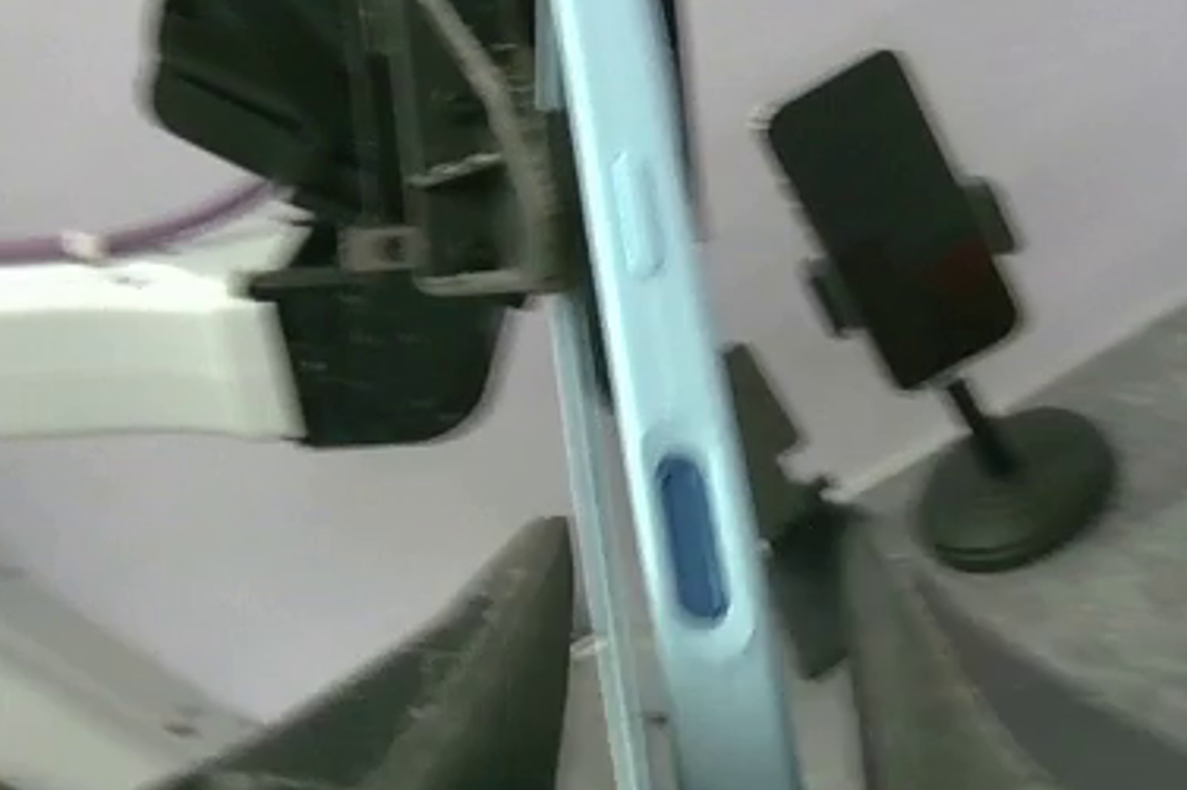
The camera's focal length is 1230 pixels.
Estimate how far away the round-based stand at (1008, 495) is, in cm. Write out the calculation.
Real size ≈ 10.9 cm
Endpoints: (924, 544), (1107, 439)
Size in the image = √((1107 - 924)² + (544 - 439)²) = 211 px
Distance = focal length · real size / size in the image = 1230 · 10.9 / 211 = 63.5 cm
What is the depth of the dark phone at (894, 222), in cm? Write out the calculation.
Real size ≈ 14.1 cm
Endpoints: (825, 82), (964, 361)
Size in the image = √((964 - 825)² + (361 - 82)²) = 312 px
Distance = focal length · real size / size in the image = 1230 · 14.1 / 312 = 55.6 cm
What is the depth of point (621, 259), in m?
0.12
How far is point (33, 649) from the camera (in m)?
0.44
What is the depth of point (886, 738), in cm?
10.9
